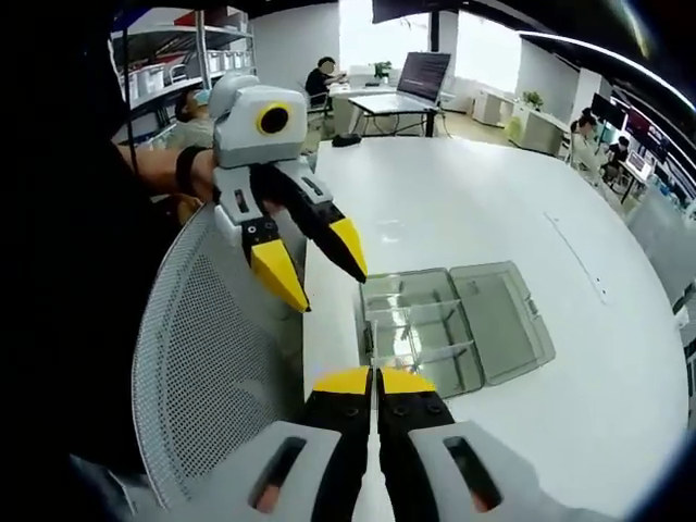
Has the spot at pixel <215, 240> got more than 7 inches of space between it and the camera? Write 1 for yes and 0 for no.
1

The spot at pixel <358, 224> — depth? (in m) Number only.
0.419

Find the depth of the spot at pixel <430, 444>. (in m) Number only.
0.048

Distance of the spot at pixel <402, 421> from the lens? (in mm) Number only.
63

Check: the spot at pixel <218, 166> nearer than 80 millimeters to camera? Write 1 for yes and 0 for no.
0

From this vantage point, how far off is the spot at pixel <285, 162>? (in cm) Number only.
17.3

